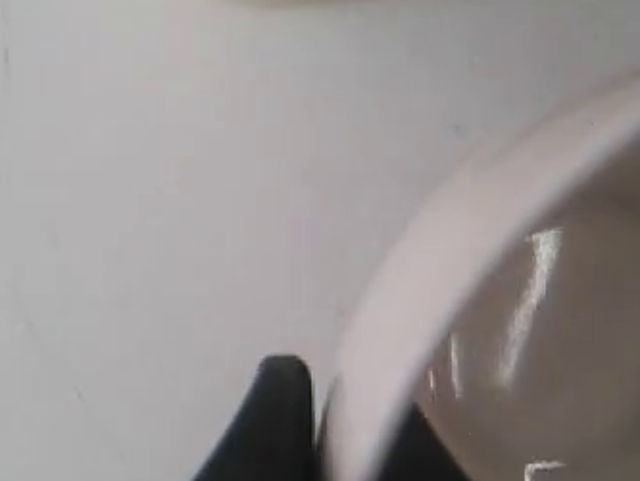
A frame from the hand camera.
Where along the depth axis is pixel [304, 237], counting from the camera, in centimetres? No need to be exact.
around 28 cm
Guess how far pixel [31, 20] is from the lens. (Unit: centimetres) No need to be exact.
around 28 cm
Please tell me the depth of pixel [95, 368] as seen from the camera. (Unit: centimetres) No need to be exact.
around 28 cm
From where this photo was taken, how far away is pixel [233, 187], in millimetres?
around 280 mm
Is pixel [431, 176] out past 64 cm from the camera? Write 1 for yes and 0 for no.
0
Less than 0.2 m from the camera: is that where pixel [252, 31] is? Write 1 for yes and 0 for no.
0
